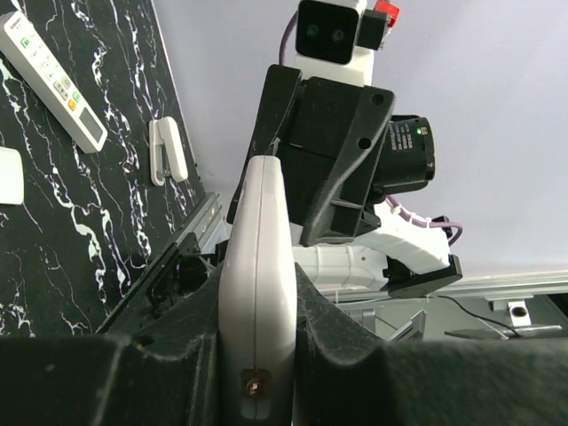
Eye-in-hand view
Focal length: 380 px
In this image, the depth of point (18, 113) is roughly 342 mm.
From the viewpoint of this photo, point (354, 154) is 229 mm away.
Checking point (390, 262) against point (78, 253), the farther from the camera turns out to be point (390, 262).
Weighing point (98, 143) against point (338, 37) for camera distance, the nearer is point (338, 37).
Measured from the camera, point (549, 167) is 772 mm away.
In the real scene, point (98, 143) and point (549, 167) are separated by 811 mm, point to point.
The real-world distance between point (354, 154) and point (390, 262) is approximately 382 mm.
